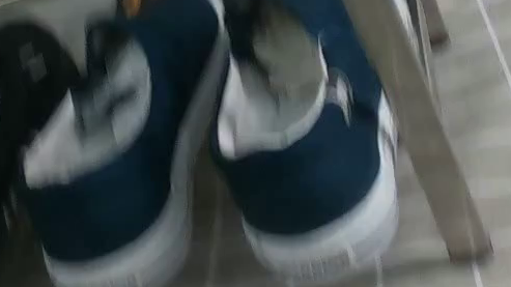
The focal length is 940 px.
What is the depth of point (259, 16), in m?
0.518
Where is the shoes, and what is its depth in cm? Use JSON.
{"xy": [129, 155], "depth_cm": 45.4}
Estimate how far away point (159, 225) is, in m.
0.453
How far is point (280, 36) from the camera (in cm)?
50.4
